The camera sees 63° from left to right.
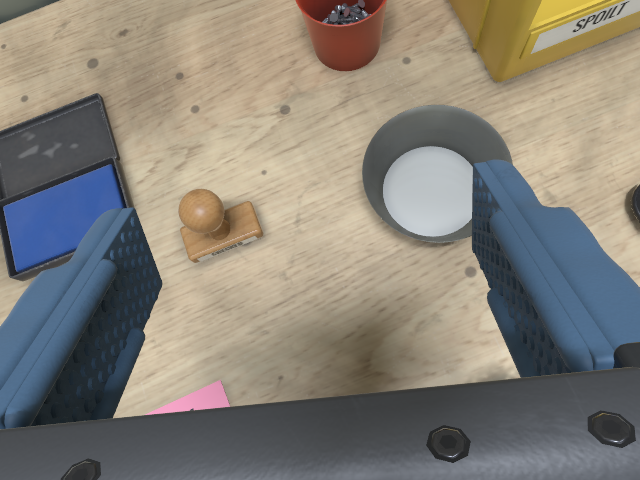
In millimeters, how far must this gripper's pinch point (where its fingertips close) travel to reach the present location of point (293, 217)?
278

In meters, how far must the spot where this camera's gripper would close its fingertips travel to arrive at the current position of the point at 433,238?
0.24

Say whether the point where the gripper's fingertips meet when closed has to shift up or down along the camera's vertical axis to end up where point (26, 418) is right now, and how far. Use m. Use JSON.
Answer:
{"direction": "down", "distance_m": 0.034}

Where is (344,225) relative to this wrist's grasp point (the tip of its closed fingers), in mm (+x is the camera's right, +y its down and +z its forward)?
(24, -8, 271)

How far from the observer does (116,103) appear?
1.573ft

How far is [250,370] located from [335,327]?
7.3cm

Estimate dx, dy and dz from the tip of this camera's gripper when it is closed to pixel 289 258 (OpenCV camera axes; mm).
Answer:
(-21, 19, 268)

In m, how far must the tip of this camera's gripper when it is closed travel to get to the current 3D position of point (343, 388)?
0.26

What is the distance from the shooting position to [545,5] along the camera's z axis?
456mm

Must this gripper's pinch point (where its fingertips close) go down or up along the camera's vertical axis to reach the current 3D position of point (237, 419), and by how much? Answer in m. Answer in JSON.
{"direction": "down", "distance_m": 0.026}

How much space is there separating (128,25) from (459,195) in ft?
1.15

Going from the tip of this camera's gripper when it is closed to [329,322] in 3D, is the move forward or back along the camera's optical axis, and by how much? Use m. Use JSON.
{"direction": "forward", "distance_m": 0.250}

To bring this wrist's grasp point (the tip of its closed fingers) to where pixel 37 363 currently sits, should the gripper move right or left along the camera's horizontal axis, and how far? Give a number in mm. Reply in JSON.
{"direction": "left", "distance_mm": 49}

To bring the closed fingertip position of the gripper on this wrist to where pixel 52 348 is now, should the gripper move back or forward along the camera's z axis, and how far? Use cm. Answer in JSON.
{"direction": "back", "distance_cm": 5.3}

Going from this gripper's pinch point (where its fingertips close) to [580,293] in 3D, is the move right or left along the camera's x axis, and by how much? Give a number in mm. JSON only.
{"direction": "right", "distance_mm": 49}

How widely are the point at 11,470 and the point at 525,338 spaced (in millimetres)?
95

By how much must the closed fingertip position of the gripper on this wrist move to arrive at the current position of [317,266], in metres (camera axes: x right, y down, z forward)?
(0.002, 0.025, 0.264)

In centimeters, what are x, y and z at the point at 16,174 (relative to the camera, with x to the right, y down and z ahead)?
(-27.0, -5.8, 46.6)

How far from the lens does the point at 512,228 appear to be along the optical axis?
0.11 meters

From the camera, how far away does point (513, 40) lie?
387mm
